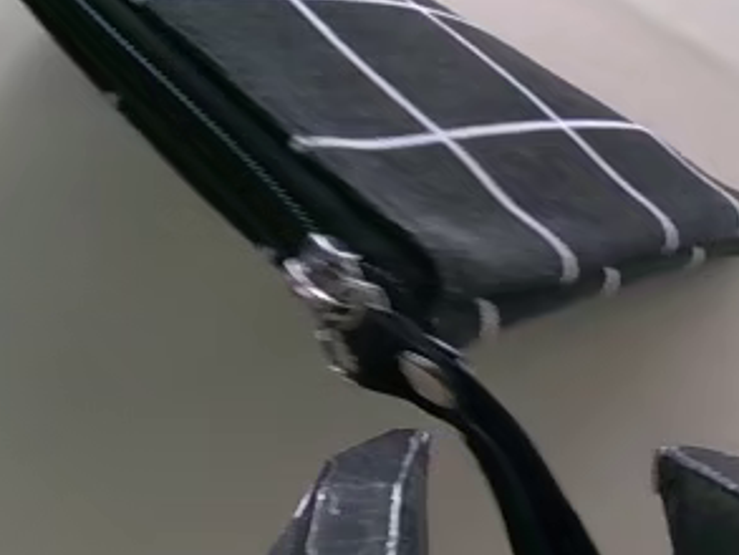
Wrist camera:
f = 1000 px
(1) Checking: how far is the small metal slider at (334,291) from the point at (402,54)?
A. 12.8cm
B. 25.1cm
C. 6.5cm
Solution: C
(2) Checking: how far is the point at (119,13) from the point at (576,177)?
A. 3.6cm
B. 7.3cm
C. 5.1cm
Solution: B
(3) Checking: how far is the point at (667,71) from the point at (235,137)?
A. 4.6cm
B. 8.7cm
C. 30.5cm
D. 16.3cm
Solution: D
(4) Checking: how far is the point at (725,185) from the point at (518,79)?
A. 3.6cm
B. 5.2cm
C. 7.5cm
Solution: C
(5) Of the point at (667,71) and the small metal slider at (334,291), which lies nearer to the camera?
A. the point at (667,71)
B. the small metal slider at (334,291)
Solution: B
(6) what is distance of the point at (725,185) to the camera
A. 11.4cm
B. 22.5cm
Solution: B
